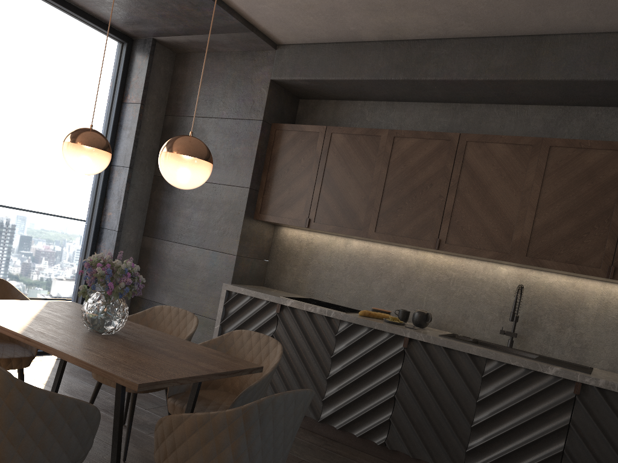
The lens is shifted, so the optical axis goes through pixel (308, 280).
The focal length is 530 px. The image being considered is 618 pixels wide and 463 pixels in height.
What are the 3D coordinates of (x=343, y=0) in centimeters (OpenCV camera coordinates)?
(23, -188, 358)

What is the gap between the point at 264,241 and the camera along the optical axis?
4982 mm

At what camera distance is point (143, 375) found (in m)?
2.00

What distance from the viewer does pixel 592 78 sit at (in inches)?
132

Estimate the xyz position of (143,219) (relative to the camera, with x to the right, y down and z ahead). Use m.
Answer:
(-1.63, -0.60, 5.23)

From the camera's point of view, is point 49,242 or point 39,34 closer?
point 39,34

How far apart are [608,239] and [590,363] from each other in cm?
90

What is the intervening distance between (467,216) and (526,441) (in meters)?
1.57

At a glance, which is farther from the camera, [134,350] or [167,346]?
[167,346]

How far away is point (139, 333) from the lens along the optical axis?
273 cm

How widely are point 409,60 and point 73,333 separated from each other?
9.93 feet

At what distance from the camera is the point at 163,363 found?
7.30 feet

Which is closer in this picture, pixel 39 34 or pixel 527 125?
pixel 527 125

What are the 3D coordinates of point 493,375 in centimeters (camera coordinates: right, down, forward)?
(120, 62, 346)

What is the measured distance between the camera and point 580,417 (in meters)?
3.20

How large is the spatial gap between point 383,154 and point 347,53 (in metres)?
0.86

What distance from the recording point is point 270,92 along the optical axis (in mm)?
4623

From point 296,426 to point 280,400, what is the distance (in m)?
0.21

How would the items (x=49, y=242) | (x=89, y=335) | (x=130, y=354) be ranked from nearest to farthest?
(x=130, y=354)
(x=89, y=335)
(x=49, y=242)

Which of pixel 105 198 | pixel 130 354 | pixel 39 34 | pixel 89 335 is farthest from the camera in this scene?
pixel 105 198

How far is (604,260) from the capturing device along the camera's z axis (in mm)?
3370

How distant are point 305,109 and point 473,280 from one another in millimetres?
2237

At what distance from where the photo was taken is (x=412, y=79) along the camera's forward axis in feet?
12.9
